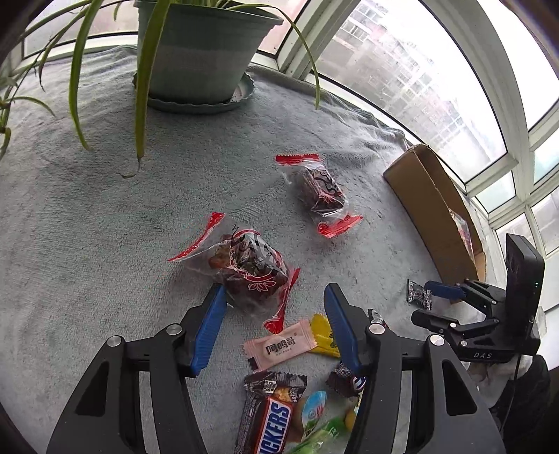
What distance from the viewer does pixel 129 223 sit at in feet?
0.387

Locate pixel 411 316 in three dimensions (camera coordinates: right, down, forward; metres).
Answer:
(0.140, 0.087, 0.176)

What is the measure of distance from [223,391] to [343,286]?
0.122 metres

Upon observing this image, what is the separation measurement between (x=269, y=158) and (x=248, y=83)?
5.03 inches

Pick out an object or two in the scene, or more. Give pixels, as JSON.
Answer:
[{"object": "plant pot", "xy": [201, 49]}]

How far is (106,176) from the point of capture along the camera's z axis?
0.121 metres

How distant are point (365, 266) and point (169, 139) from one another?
213mm

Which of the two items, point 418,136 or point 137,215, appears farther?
point 418,136

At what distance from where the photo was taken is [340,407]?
120 millimetres

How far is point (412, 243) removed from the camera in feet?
0.808

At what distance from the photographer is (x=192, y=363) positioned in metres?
0.062

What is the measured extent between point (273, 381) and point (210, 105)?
0.229 m

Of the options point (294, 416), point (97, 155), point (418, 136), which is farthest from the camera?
point (418, 136)

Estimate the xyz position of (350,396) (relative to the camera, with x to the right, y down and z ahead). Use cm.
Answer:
(5.5, 12.1, 11.6)

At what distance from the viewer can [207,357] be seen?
0.243ft

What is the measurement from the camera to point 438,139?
453mm

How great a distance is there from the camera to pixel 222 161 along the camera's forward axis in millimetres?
170
